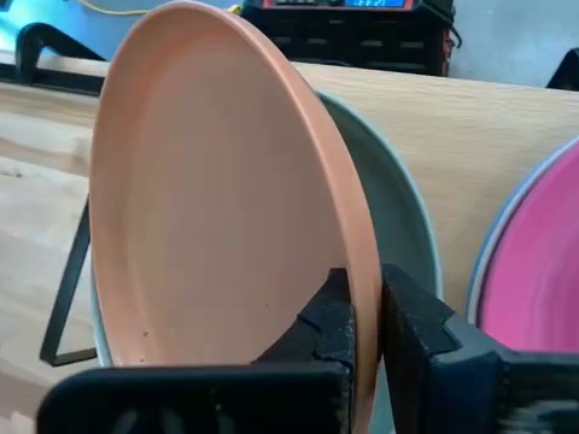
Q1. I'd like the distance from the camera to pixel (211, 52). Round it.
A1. 15 centimeters

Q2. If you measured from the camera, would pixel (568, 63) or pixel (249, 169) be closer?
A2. pixel (249, 169)

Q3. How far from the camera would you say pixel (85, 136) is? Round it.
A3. 49 centimeters

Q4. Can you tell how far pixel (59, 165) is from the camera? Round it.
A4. 49 centimeters

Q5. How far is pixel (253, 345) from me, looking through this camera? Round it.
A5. 15 centimeters

